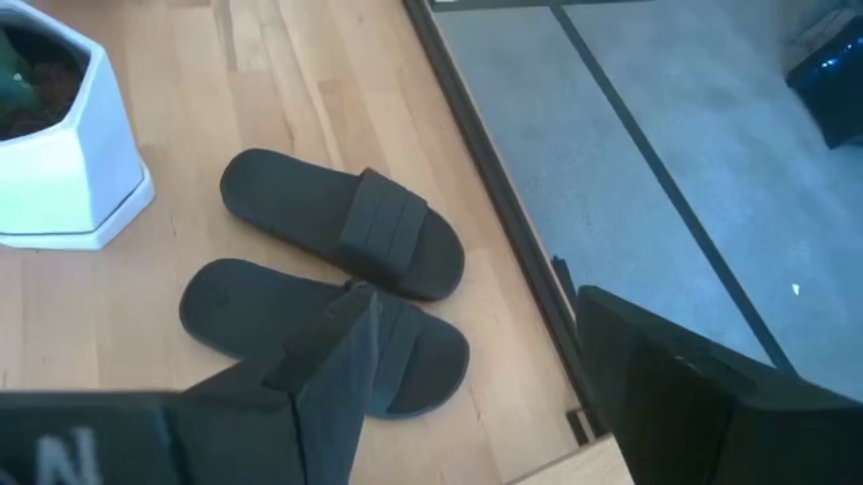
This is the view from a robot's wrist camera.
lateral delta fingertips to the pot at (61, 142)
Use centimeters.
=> 24.5 cm left
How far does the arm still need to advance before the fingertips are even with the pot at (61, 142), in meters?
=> 0.186 m
